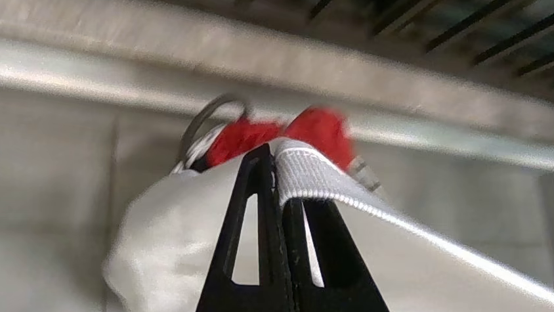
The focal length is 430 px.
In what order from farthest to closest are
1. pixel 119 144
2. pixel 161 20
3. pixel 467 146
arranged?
pixel 467 146, pixel 119 144, pixel 161 20

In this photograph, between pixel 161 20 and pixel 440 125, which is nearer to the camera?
pixel 161 20

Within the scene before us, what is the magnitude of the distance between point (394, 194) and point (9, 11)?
0.954 metres

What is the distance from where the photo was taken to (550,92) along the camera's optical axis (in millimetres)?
1023

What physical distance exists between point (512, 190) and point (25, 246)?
1.358 meters

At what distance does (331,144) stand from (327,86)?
0.197m

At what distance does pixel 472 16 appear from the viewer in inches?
30.12

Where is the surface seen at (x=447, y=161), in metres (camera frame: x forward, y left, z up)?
(1.282, -0.490, -0.019)

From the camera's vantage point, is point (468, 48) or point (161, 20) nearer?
point (161, 20)

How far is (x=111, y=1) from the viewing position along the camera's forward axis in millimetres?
638

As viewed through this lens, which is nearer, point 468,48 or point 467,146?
point 468,48

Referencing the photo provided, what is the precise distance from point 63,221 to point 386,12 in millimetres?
688

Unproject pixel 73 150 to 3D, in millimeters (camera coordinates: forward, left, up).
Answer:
(799, 397, 12)

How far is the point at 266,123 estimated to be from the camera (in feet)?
2.045

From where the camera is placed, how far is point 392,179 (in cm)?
116.8

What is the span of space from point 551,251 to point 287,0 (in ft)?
4.011

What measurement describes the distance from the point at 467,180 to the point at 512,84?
41.3 cm

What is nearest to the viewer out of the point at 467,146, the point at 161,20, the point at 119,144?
the point at 161,20

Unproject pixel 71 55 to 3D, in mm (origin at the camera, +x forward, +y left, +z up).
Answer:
(668, 333, 163)

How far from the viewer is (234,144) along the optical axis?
60.7 cm

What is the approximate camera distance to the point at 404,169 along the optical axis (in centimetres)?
119.6

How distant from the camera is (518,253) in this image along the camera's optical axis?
1331mm

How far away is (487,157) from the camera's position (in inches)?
53.84
